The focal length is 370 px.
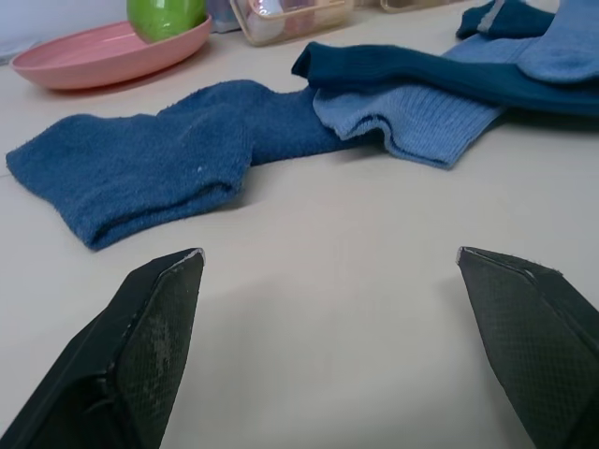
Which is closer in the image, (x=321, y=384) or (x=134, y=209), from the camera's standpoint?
(x=321, y=384)

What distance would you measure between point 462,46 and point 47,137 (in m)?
0.283

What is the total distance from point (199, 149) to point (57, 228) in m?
0.077

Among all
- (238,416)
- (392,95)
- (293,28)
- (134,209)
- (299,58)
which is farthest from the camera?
(293,28)

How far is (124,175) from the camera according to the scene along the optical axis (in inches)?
7.15

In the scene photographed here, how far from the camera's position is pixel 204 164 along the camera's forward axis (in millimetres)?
164

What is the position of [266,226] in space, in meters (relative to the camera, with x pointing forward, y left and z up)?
(0.152, 0.013, -0.001)

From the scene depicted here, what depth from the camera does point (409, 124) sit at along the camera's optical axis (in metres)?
0.179

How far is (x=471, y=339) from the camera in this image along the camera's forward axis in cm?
9.9

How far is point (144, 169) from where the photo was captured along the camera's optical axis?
0.587ft

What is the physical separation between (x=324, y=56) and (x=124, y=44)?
0.313 meters

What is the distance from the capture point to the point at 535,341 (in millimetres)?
68

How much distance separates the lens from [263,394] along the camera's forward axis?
0.313ft

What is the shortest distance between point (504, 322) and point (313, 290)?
5.7 centimetres

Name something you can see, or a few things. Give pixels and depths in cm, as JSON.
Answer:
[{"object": "mid-blue sock", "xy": [141, 177], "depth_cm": 17.4}]

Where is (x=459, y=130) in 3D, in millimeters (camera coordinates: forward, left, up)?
(174, -76, 44)

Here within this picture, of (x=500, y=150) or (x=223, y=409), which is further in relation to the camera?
(x=500, y=150)

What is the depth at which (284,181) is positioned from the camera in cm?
17.6
